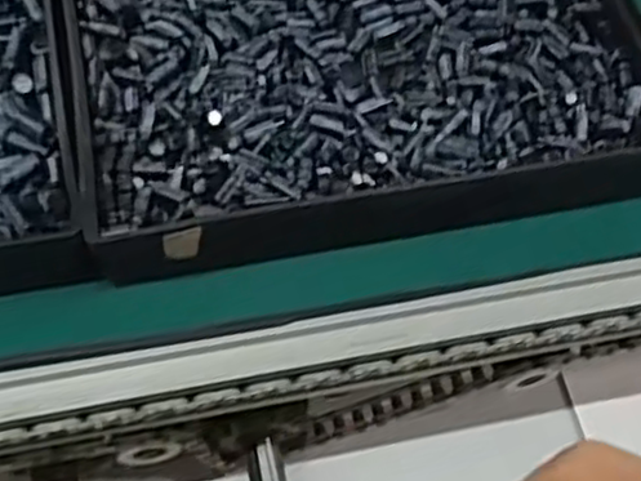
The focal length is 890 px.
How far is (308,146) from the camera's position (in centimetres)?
32.5

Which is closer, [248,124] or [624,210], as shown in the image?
[248,124]

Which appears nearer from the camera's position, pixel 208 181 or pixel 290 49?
pixel 208 181

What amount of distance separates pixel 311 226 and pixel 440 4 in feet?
0.432

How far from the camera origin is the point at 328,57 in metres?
0.361

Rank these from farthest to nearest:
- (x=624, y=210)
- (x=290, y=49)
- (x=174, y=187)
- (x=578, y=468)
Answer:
1. (x=624, y=210)
2. (x=290, y=49)
3. (x=174, y=187)
4. (x=578, y=468)

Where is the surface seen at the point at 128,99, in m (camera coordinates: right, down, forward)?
(-0.073, -0.053, 0.335)

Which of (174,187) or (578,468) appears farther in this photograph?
(174,187)

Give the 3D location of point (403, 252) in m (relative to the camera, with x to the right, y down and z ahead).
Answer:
(0.040, 0.006, 0.429)

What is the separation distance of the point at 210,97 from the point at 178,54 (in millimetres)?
26

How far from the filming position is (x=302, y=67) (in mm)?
354

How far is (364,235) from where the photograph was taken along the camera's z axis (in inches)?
12.48

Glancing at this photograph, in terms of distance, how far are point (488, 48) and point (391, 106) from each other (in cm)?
5.5

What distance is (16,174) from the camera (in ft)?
1.022

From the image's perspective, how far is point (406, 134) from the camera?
334mm

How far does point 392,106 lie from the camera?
13.66 inches

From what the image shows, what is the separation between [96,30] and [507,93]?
164 mm

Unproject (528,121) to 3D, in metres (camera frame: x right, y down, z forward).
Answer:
(0.078, -0.045, 0.336)

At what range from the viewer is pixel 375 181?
0.317 m

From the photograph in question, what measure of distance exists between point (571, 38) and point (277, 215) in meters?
0.155

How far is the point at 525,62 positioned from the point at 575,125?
1.65 inches

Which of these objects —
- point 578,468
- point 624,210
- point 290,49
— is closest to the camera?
point 578,468

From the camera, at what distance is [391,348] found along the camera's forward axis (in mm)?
318
